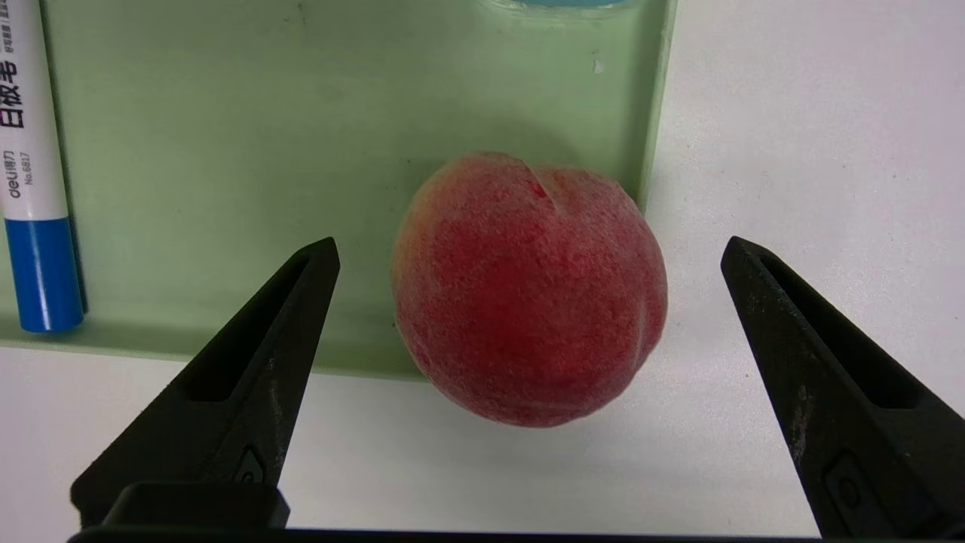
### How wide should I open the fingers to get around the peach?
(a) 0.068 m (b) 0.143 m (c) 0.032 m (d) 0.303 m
(a) 0.068 m

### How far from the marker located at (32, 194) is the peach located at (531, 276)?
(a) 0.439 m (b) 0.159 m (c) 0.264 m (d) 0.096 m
(b) 0.159 m

